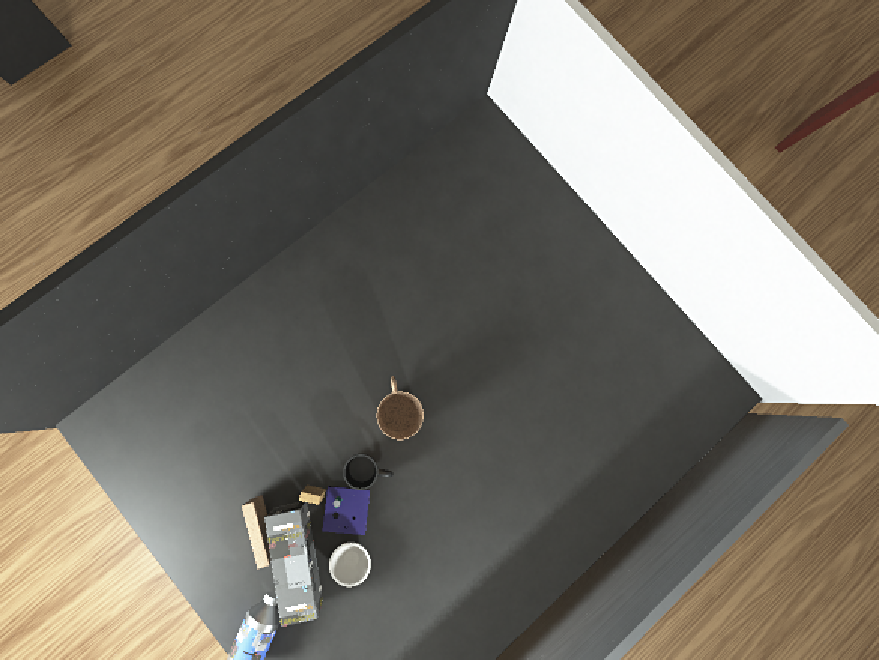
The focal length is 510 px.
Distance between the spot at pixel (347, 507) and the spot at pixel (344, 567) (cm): 12.4
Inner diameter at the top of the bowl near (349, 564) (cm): 7.7
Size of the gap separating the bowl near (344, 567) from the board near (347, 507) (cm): 1.8
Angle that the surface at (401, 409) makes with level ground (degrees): 0
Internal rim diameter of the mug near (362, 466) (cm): 6.5
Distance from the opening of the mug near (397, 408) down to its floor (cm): 10.1
